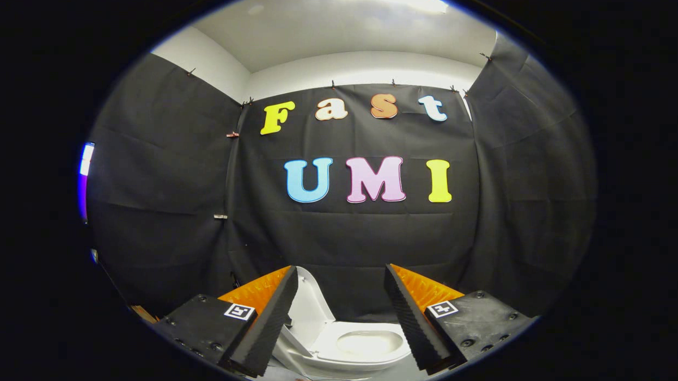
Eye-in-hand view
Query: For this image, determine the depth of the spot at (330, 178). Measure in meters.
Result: Looks like 1.059 meters.
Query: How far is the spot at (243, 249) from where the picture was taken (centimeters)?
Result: Estimated at 99.9 centimeters.
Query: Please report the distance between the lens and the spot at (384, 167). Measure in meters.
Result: Maybe 1.062 meters.
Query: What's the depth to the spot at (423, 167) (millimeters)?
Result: 1038 millimeters.
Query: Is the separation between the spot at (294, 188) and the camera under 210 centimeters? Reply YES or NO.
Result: YES.
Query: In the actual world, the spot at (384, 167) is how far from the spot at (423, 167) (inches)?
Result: That's roughly 10.4 inches.
